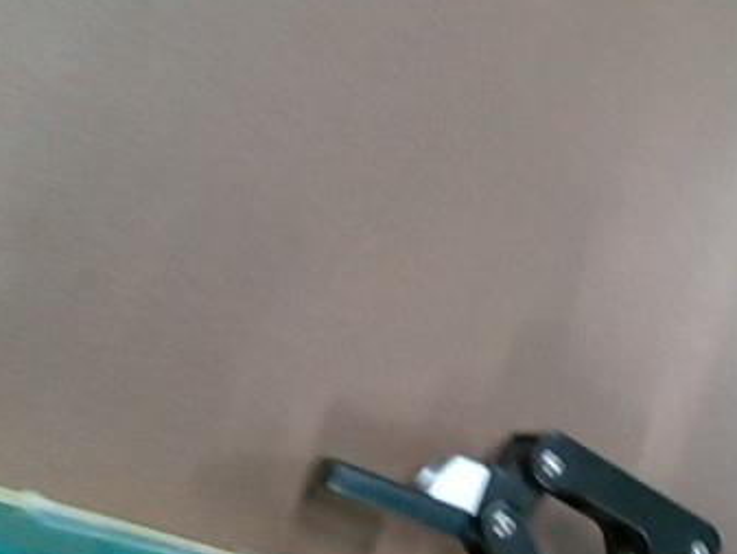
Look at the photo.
Looking at point (189, 349) and point (602, 351), the one further back is point (602, 351).
Between point (186, 18) and point (630, 145), the one closer to the camera is point (186, 18).
The distance from the camera to point (659, 191) is twenty-seven centimetres.
distance from point (375, 482) to point (602, 351) is roughly nine centimetres
A straight line from point (630, 145) to point (241, 114) would be twelve centimetres long.
Point (375, 482) lies at roughly twenty centimetres from the camera.
In this image, the depth of point (241, 114) is roughly twenty-one centimetres.
